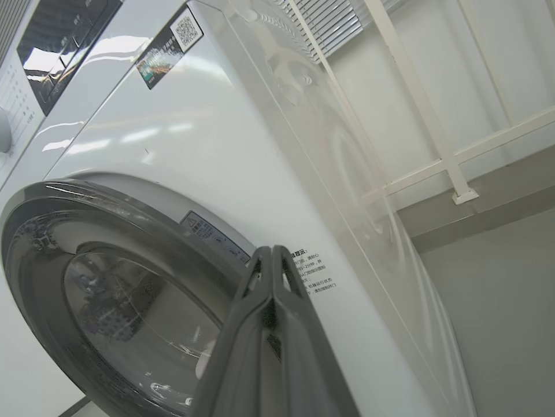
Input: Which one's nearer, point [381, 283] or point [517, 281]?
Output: Point [381, 283].
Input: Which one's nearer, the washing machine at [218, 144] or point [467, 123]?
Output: The washing machine at [218, 144].
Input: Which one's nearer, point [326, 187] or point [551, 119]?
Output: Point [326, 187].
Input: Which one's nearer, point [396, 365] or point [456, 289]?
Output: Point [396, 365].
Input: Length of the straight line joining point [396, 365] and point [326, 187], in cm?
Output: 18.7 cm.
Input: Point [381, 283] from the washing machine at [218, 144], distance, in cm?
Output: 22.2 cm.
